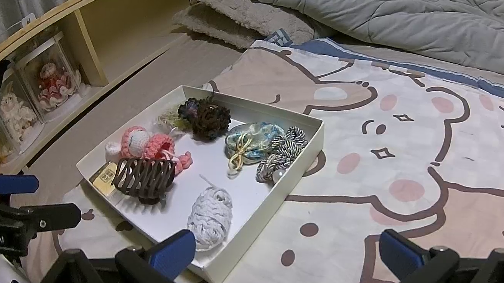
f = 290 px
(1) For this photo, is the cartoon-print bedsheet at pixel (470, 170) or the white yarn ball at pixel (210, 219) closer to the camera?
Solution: The white yarn ball.
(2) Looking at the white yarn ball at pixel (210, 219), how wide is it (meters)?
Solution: Roughly 0.048 m.
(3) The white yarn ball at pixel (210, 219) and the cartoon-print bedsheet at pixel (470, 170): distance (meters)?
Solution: Roughly 0.360 m.
